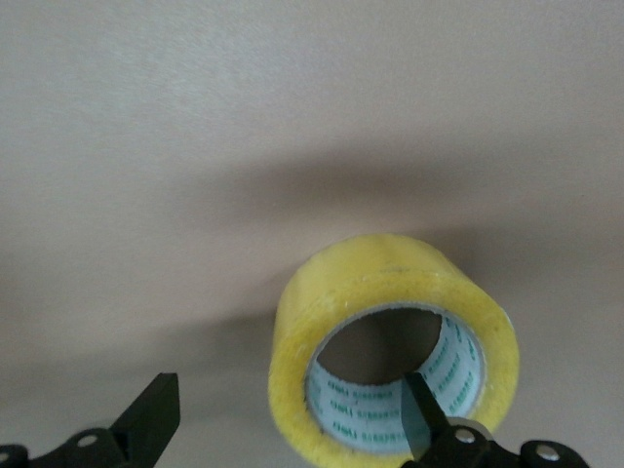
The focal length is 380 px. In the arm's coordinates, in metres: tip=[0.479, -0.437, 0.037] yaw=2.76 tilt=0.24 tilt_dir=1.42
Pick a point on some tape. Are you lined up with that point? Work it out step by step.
Tape: at (338, 419)
Where the gripper would land: (291, 381)
Offset right in the image ≈ 0.022 m
Offset up in the image ≈ -0.030 m
Image right, in the arm's axes = (cos(yaw), sin(yaw)) = (cos(2.76), sin(2.76)) = (-0.928, 0.372)
Image up, in the arm's axes = (-sin(yaw), cos(yaw)) = (-0.372, -0.928)
Move = offset right × image right + offset up × image up = 0.022 × (-0.928, 0.372) + (-0.030) × (-0.372, -0.928) = (-0.009, 0.036) m
Target = tip + move = (0.479, -0.437) + (-0.009, 0.036) = (0.470, -0.401) m
Distance to move = √((-0.009)² + 0.036²) = 0.037 m
Lined up (within 0.02 m)? 0.037 ≥ 0.02, so no
